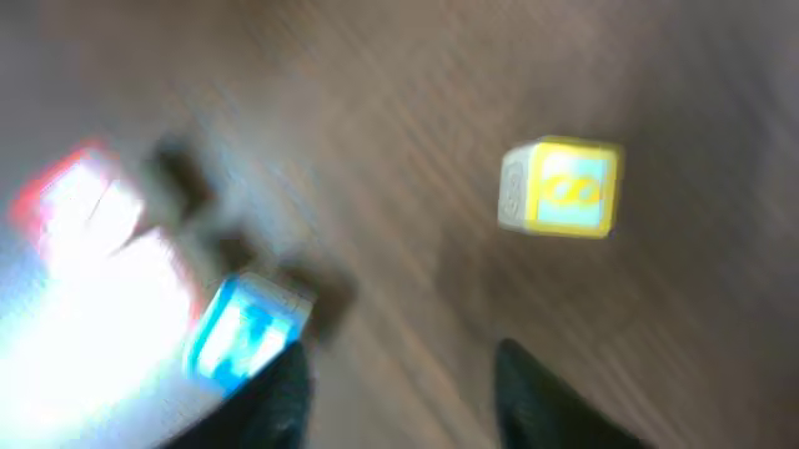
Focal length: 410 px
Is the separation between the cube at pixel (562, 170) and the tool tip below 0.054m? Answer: No
